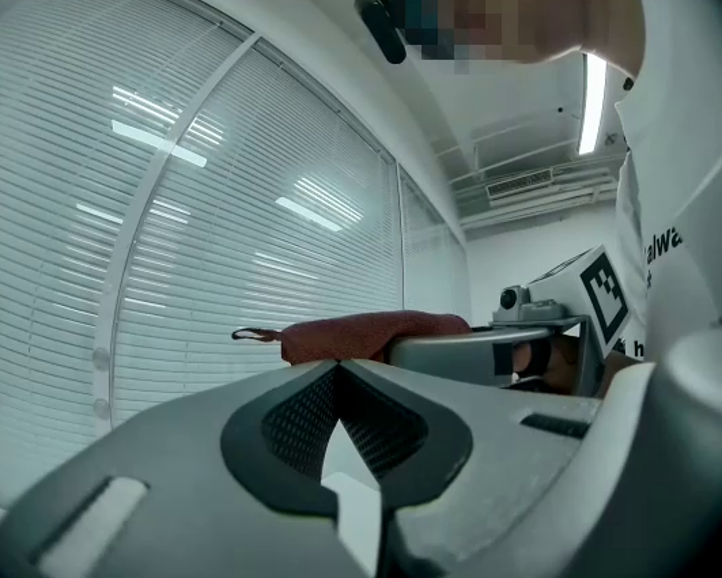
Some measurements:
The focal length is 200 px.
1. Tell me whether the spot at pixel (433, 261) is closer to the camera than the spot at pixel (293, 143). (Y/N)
N
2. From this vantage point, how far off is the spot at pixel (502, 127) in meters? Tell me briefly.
Around 1.73 meters.
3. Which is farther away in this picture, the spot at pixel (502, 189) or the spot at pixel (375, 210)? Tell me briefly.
Probably the spot at pixel (502, 189).
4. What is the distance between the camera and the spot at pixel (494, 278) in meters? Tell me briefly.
Roughly 2.75 meters.
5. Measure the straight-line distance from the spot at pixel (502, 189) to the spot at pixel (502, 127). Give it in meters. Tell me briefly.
Around 0.81 meters.
